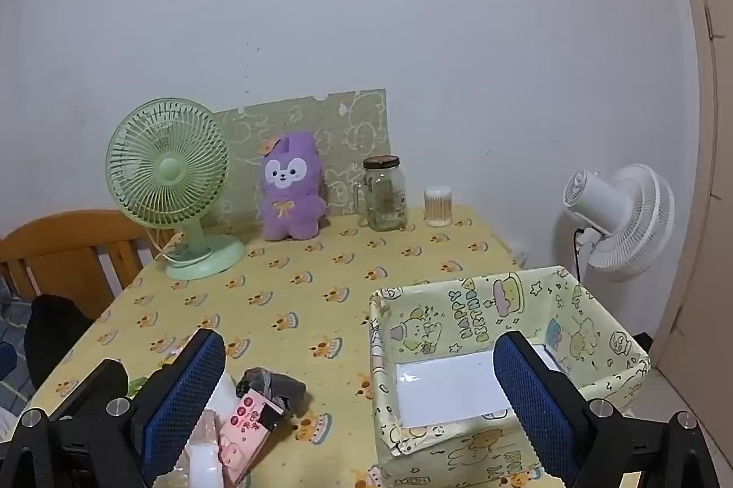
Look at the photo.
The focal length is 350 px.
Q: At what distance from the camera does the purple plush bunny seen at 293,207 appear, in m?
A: ~0.681m.
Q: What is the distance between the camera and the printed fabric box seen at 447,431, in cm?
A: ~16.4cm.
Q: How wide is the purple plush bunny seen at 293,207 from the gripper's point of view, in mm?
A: ~122mm.
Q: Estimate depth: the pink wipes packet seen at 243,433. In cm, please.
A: ~24.6cm.
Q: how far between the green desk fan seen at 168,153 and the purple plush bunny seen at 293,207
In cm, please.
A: ~27.6cm.
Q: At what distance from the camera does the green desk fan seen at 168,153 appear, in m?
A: ~0.471m.
